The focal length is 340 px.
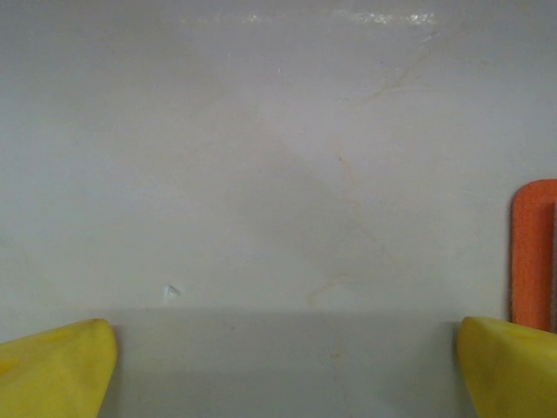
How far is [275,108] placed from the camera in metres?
0.094

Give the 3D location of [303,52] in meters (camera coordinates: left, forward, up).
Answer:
(-0.007, 0.093, 0.042)

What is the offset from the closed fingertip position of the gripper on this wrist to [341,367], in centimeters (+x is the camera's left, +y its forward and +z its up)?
(-1.6, 0.2, -1.0)

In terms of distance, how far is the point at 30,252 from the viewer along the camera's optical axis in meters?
0.097

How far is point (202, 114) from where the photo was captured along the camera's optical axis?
0.309ft

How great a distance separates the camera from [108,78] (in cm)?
9.5

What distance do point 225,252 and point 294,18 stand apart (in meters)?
0.067

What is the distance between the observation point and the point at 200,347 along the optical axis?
0.316ft

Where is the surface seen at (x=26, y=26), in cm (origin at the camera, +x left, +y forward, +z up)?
(7.0, 9.5, 5.1)

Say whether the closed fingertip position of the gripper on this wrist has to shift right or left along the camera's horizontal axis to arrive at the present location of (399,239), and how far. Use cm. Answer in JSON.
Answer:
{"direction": "right", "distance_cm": 3.1}

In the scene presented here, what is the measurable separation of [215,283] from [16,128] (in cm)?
7.1

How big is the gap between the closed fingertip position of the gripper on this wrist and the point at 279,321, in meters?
0.004

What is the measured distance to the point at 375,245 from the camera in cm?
9.4

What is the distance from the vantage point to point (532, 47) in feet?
0.299

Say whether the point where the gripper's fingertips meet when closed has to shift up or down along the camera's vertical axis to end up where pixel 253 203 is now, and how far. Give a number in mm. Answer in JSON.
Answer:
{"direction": "up", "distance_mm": 36}

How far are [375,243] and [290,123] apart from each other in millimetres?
40

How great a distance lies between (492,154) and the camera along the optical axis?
92 millimetres

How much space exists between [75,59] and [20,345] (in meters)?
0.075

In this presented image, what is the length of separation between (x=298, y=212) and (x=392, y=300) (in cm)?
3.6

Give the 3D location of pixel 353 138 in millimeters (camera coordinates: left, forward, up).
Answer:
(-20, 93, 19)

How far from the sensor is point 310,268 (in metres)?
0.095
